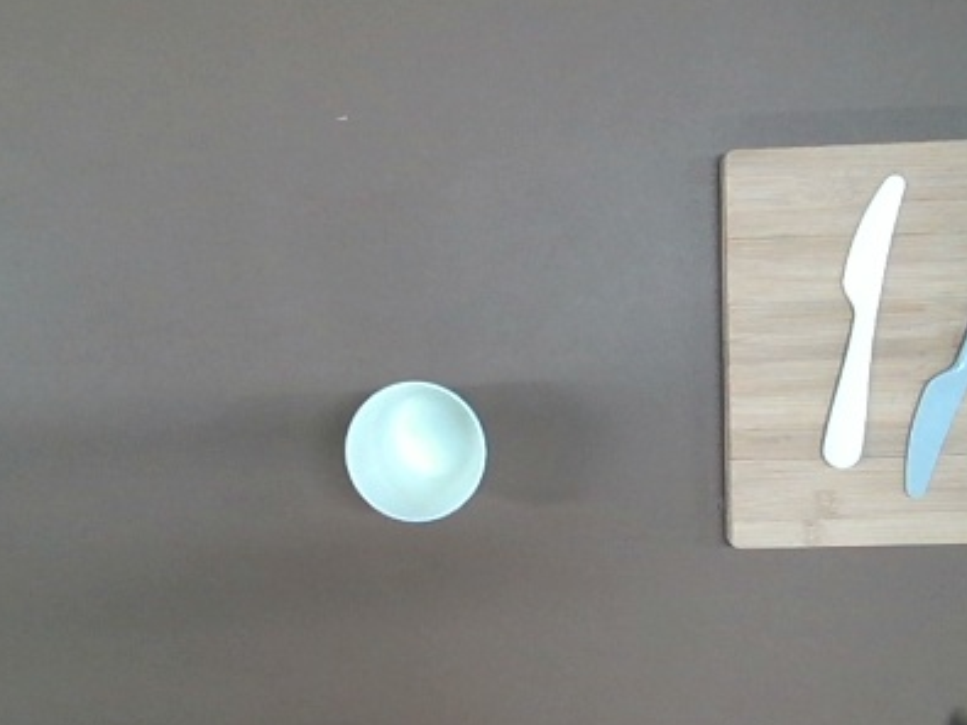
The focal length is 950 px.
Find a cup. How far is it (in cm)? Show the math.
Pixel: (414, 439)
Opposite edges: (346, 451), (485, 451)
Size in pixels = 485 − 346 = 139 px
Actual size ≈ 8.1 cm
Depth = focal length × actual size ÷ size in pixels = 950 × 8.1 ÷ 139 = 55.4 cm
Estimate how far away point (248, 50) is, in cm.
57.5
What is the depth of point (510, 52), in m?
0.568
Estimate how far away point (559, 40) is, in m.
0.566
